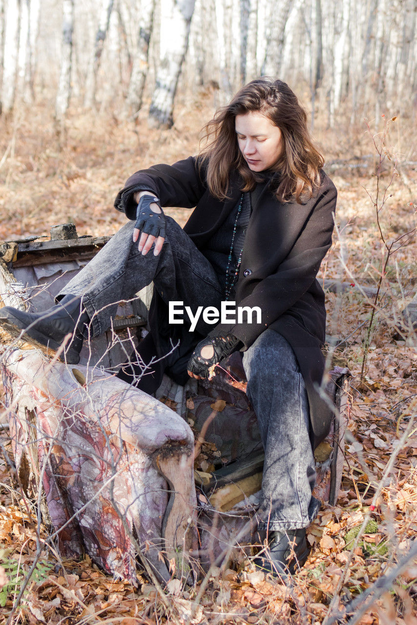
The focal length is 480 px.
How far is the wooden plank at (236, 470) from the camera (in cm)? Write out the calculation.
Opposite edges: (208, 484), (264, 458)
Physical size ≈ 29.9 cm
Size in the image = √((264 - 208)² + (484 - 458)²) = 62 px
Distance = focal length × physical size / size in the image = 480 × 29.9 / 62 = 231.5 cm
